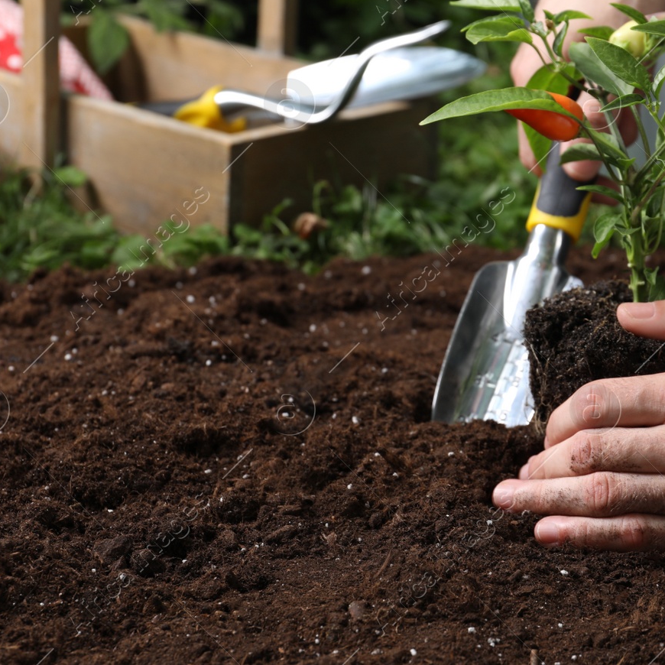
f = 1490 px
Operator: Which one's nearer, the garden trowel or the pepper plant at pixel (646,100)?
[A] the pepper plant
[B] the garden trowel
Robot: [A] the pepper plant
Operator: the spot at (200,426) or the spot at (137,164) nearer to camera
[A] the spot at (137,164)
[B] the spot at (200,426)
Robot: [B] the spot at (200,426)
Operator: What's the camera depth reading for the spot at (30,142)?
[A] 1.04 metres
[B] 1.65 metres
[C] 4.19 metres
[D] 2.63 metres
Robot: [A] 1.04 metres
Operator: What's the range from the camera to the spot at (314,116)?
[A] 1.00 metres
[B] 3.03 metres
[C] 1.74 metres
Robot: [A] 1.00 metres
